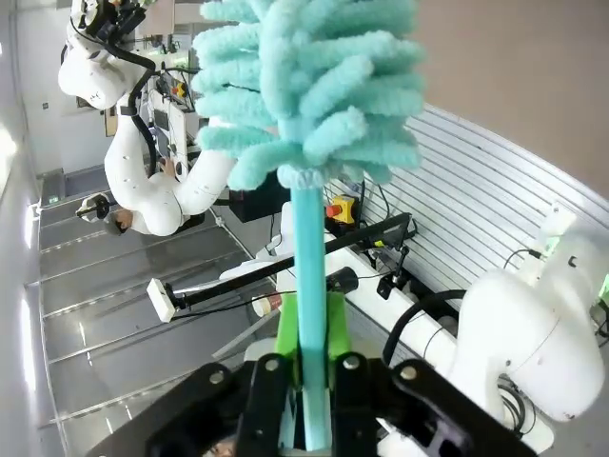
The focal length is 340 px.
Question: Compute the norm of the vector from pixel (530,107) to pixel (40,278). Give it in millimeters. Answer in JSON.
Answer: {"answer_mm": 4473}

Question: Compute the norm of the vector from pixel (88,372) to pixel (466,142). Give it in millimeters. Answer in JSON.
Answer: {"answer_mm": 3526}

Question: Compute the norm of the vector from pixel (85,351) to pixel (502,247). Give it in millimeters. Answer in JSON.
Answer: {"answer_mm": 3625}

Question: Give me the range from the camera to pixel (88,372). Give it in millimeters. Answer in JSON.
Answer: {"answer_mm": 2693}

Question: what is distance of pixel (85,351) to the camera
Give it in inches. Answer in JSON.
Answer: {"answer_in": 112.5}

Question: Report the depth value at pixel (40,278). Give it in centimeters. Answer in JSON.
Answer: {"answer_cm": 317.5}

